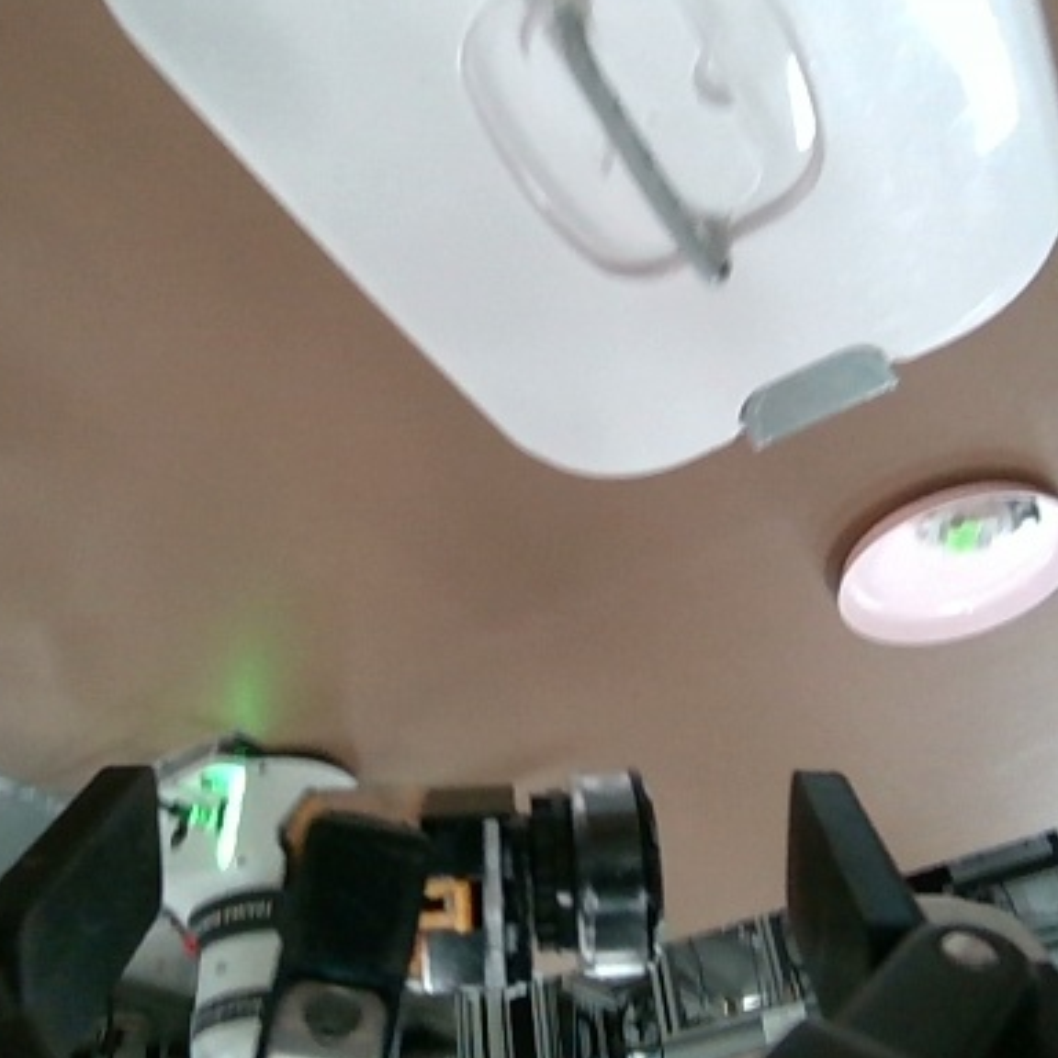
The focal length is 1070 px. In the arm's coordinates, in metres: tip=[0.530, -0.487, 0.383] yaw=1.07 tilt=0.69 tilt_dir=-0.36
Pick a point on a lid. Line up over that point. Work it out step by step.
Lid: at (571, 84)
Spot straight below the gripper: (413, 104)
Offset right in the picture: about 0.048 m
Offset up in the picture: about 0.004 m
Picture right, in the arm's axes = (cos(yaw), sin(yaw)) = (cos(1.07), sin(1.07)) = (0.480, 0.877)
Picture up, in the arm's axes = (-sin(yaw), cos(yaw)) = (-0.877, 0.480)
Move = offset right * picture right + offset up * picture up = 0.048 * (0.480, 0.877) + 0.004 * (-0.877, 0.480) = (0.020, 0.044) m
Goal = tip + move = (0.530, -0.487) + (0.020, 0.044) = (0.550, -0.443) m
Distance to move = sqrt(0.020^2 + 0.044^2) = 0.048 m
Already lined up (within 0.02 m)? 0.048 >= 0.02, so no
